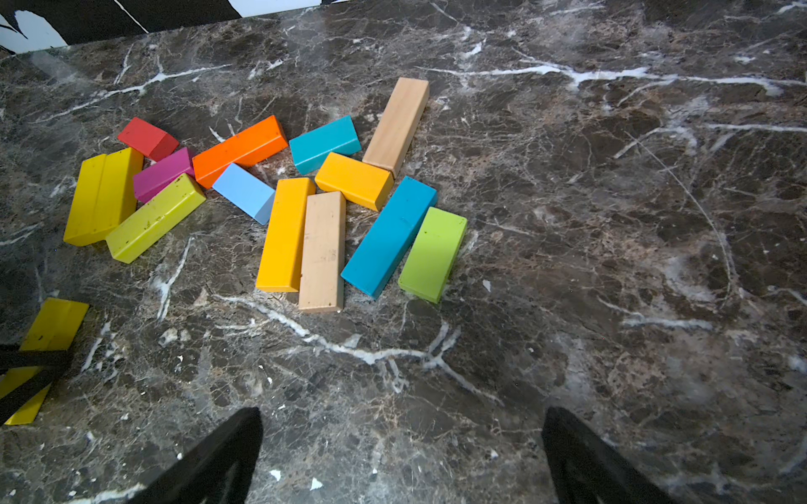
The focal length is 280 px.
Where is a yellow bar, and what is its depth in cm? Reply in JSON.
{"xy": [281, 259], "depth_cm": 22.0}
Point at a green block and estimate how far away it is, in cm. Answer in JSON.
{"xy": [427, 268], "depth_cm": 19.7}
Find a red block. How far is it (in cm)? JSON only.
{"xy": [144, 137], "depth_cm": 30.0}
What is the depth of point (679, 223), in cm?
19.3
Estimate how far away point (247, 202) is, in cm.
24.5
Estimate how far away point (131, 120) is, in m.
0.34
